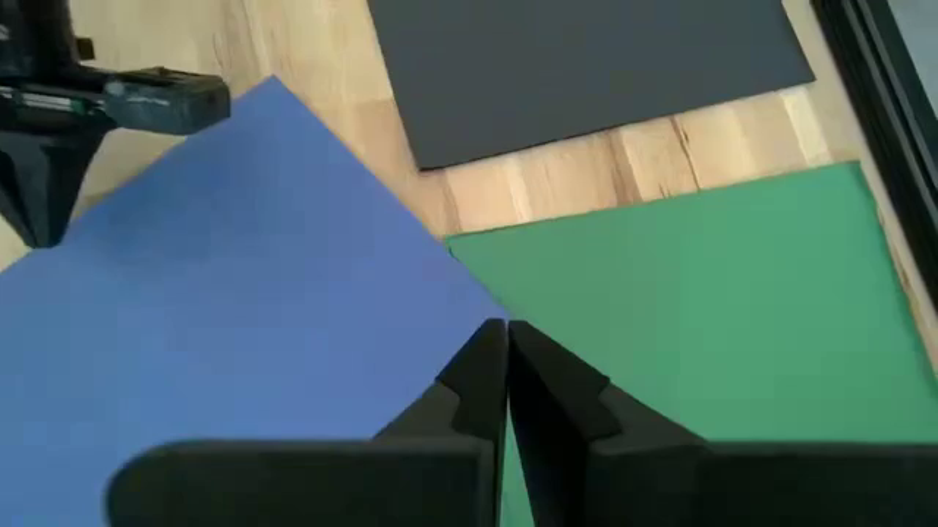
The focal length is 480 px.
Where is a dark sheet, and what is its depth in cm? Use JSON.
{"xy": [522, 73], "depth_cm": 32.3}
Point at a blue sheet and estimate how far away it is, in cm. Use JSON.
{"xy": [249, 308], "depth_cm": 27.6}
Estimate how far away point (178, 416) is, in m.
0.261
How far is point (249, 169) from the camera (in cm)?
29.1
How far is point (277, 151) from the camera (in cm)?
29.5
